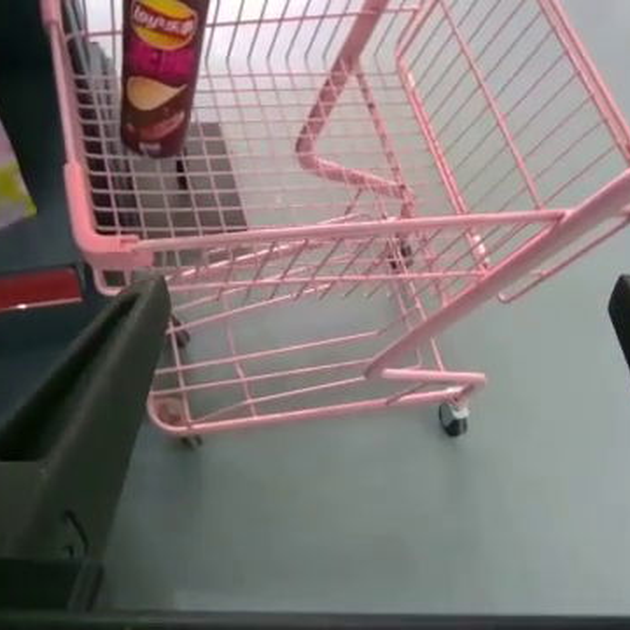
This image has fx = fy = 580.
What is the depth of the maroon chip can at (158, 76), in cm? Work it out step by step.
Real span ≈ 6.1 cm
Edges: (123, 74), (196, 80)
Apparent span = √((196 − 123)² + (80 − 74)²) = 73 px
Depth = focal length × real span ÷ apparent span = 580 × 6.1 ÷ 73 = 48.5 cm
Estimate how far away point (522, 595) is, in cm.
110.5
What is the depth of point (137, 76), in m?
0.49
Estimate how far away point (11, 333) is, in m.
0.96
